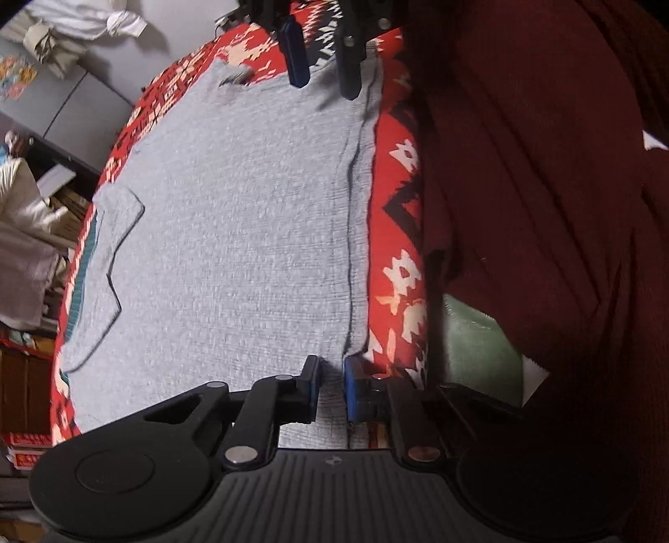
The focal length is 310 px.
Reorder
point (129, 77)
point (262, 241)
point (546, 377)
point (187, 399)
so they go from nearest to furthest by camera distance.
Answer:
point (187, 399)
point (546, 377)
point (262, 241)
point (129, 77)

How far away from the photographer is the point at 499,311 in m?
0.173

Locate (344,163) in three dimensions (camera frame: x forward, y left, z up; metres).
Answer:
(0.202, -0.007, 0.089)

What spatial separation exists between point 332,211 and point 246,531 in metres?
0.183

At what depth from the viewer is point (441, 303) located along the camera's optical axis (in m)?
0.204

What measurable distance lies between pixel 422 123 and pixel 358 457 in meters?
0.213

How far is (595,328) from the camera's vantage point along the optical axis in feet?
0.381

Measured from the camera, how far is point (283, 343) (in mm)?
186

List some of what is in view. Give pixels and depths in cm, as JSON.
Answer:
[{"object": "red patterned cloth", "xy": [397, 233], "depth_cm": 17.6}]

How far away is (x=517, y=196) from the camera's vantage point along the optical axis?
14.4cm

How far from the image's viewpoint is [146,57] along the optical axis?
1.111m

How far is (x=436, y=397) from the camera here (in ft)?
0.299

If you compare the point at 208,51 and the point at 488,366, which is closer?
the point at 488,366

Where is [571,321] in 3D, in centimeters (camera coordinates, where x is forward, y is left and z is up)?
(12.8, -12.4, -1.6)

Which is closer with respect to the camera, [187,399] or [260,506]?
[260,506]

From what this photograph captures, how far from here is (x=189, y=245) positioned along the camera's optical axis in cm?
24.6

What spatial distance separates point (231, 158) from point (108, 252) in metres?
0.207

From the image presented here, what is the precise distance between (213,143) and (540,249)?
30.2 centimetres
